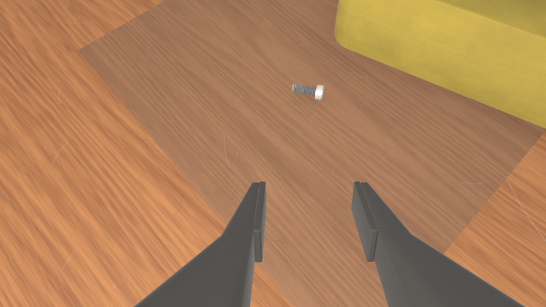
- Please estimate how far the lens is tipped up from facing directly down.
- ~25 deg
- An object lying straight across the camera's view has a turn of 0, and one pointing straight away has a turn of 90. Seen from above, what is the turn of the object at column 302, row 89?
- ~13 deg
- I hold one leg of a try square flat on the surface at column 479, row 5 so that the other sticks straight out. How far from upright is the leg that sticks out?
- ~0 deg
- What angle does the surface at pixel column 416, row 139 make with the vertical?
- ~90 deg
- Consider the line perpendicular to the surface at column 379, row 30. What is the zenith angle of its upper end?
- ~90 deg
